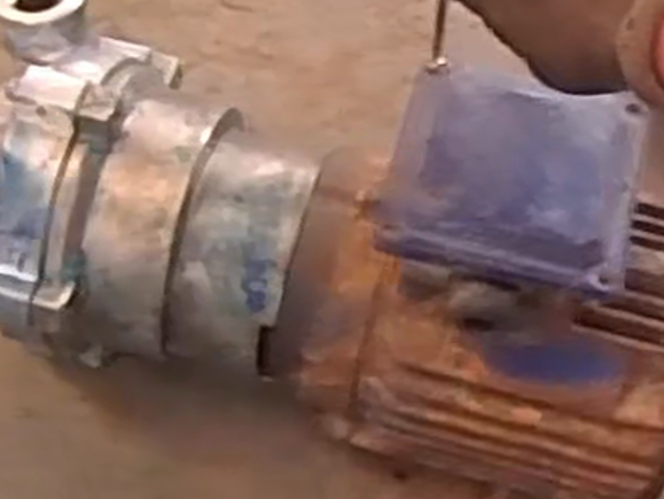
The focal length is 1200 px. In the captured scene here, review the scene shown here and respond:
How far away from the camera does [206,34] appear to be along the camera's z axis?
850 mm

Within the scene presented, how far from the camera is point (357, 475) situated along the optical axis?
684mm

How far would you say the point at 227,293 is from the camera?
594 millimetres

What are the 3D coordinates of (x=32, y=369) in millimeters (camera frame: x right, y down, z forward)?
(-174, 70, 703)

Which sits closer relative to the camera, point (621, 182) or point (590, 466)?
point (621, 182)

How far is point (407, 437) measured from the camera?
0.610 m

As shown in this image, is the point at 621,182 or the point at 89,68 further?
the point at 89,68

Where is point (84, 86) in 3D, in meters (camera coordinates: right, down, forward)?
(-0.119, -0.079, 0.580)

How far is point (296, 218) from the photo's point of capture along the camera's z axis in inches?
23.40

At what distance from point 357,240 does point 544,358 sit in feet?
0.345

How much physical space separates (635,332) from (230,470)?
9.85 inches

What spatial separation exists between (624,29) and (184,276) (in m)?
0.276

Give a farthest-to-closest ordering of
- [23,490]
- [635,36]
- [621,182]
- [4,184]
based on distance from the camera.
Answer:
1. [23,490]
2. [4,184]
3. [621,182]
4. [635,36]

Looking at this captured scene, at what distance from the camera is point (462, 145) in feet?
1.733

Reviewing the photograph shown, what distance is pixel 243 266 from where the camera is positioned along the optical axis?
0.590m

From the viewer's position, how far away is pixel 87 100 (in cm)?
57.8

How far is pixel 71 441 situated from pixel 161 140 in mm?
194

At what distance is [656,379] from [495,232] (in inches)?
4.68

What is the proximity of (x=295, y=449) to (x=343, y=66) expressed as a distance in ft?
0.954

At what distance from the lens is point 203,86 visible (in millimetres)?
830

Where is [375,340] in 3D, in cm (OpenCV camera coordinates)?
(2.1, 4.4, 58.2)

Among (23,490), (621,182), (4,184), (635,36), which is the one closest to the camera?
(635,36)
